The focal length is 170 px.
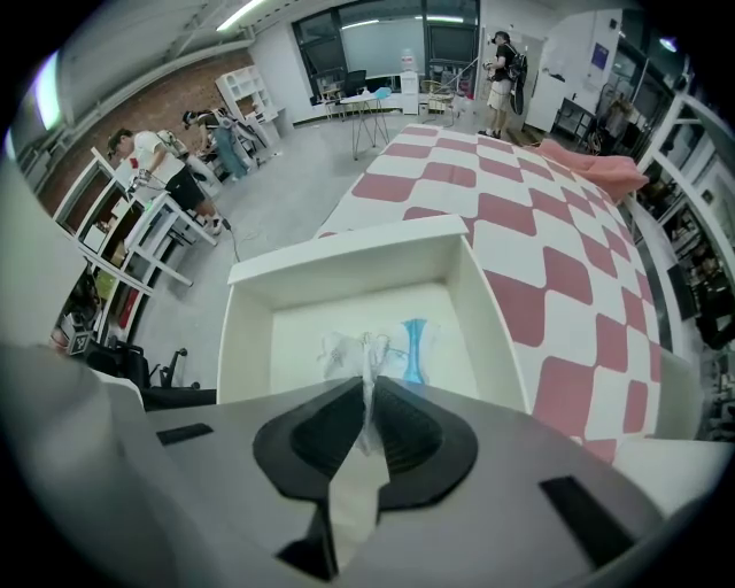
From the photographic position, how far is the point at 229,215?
1762 mm

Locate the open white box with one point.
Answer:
(345, 258)

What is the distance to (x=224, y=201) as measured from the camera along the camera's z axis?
1994mm

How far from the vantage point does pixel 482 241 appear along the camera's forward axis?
0.175 m

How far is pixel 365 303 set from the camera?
14.4 cm

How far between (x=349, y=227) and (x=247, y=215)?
2.153 m

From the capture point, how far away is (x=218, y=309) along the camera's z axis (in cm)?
117.0

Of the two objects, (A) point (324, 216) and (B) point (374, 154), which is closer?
(A) point (324, 216)

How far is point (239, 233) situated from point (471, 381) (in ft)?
7.043

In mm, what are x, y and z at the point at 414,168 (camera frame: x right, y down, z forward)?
(72, -205, 245)

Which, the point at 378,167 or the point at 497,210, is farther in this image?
the point at 378,167

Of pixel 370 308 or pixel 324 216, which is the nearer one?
pixel 370 308

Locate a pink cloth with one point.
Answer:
(597,171)

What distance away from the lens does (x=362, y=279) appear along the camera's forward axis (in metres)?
0.138

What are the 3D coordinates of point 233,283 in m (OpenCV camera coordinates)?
(-0.116, -0.008, 0.125)

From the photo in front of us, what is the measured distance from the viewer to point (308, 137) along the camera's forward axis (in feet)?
8.300

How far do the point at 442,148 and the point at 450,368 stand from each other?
0.385 m

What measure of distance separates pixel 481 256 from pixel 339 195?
1623 millimetres

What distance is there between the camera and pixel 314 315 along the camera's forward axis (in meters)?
0.145
